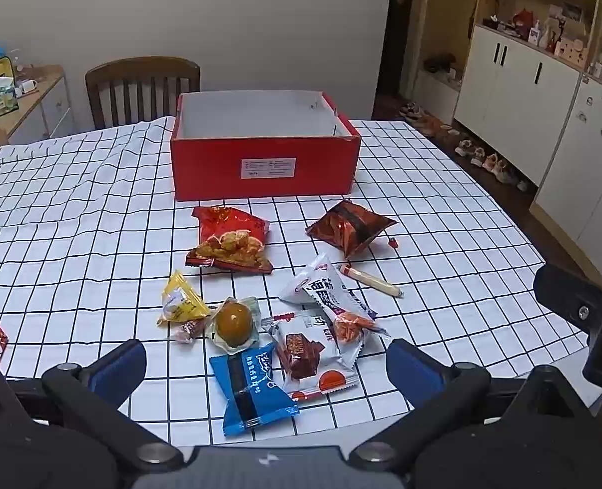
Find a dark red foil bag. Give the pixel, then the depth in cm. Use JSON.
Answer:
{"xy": [350, 225], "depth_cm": 46.9}

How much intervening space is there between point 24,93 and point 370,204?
3.660 feet

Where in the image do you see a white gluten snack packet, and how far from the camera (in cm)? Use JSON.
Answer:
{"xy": [330, 300], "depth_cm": 38.8}

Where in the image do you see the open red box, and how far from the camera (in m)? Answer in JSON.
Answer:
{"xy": [265, 164], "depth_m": 0.536}

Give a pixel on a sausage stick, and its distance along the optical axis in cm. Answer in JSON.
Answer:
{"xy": [370, 279], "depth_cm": 45.5}

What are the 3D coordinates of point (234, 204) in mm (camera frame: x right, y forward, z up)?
(-101, 558, 61)

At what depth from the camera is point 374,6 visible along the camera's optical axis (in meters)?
1.281

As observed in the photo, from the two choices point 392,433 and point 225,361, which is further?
point 225,361

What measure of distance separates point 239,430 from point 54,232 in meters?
0.403

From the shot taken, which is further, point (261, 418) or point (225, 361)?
point (225, 361)

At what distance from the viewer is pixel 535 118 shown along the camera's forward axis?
190.5 cm

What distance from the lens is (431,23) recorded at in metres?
2.716

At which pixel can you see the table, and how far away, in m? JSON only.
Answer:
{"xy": [445, 230], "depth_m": 0.567}

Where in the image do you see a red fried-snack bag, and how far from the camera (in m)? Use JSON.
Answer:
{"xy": [231, 240], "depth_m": 0.424}

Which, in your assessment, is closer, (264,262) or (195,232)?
(264,262)

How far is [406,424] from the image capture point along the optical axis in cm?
7.0

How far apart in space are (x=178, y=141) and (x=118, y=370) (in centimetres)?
43.3

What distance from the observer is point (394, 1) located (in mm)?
2685

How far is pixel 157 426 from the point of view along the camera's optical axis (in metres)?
0.294

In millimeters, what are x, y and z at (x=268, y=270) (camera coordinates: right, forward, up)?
(-40, 449, -31)

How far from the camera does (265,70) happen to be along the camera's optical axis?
1.355 m

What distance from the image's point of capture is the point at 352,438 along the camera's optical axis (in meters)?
0.303

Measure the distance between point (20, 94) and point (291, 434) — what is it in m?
1.230
